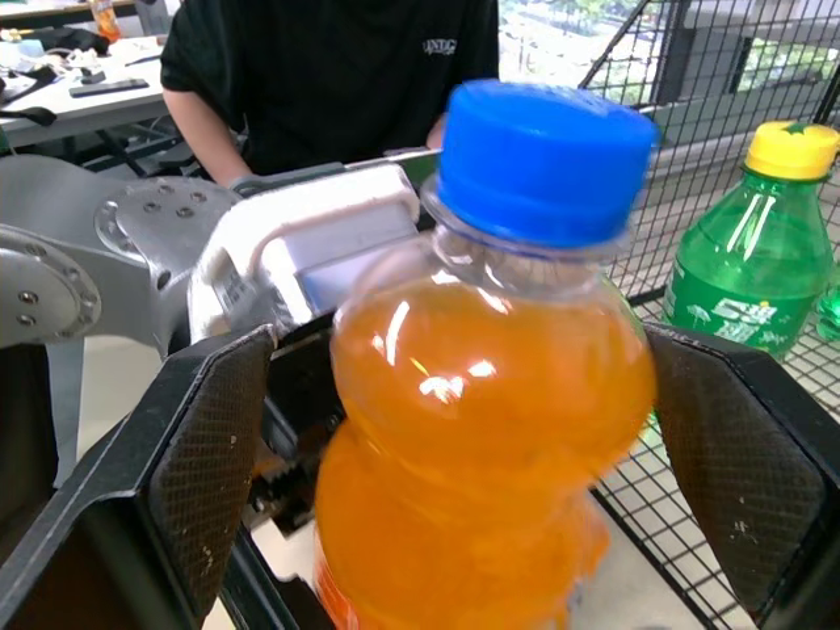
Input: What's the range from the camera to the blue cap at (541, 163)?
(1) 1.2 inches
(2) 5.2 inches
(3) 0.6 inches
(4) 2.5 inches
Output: 4
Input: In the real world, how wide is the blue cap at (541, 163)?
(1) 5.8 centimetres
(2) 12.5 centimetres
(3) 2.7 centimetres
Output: 3
